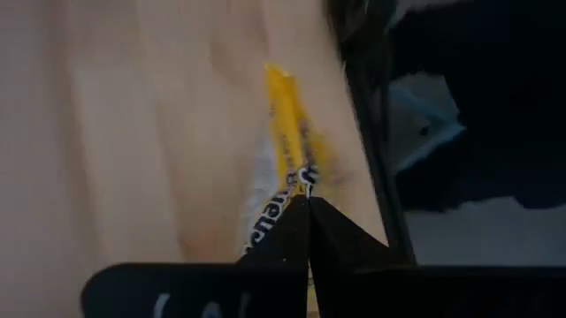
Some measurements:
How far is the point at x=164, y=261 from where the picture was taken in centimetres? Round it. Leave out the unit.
18
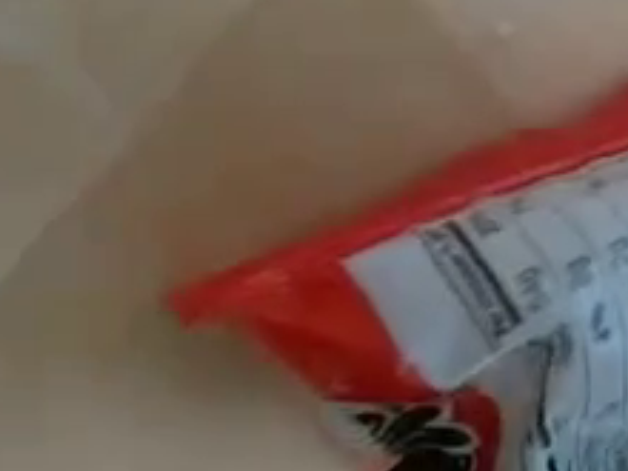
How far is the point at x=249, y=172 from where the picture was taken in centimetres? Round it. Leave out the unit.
10
